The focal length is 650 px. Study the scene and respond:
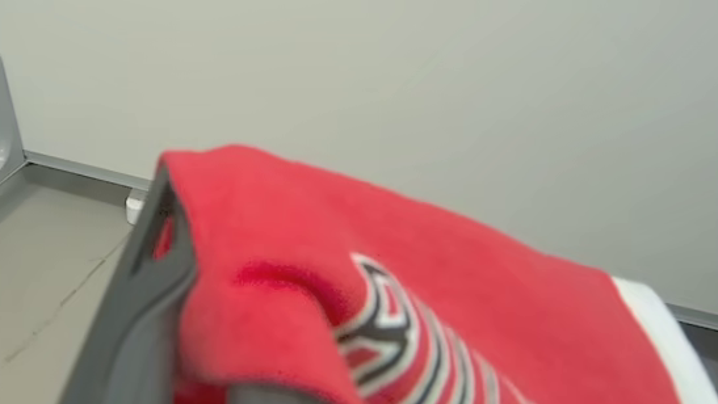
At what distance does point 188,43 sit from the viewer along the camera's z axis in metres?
0.717

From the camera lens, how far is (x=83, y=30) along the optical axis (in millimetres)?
739

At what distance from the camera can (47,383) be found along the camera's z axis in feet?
2.192

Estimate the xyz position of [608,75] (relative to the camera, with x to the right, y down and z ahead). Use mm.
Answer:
(223, -118, 641)

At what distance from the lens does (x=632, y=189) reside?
0.704 m

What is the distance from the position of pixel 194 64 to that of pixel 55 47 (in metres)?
0.204

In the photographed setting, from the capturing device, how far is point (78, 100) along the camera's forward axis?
80.8 cm

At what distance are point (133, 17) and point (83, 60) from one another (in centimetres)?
11.0

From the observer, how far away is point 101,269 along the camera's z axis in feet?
2.679

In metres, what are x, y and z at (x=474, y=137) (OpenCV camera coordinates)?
(0.116, -0.069, 0.708)

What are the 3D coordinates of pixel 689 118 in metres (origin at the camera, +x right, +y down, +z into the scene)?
(0.292, -0.078, 0.650)

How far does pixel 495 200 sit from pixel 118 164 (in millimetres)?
490

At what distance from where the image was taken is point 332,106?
725 millimetres

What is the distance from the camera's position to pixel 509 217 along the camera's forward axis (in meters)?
0.753

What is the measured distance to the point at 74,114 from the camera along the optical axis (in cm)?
82.3
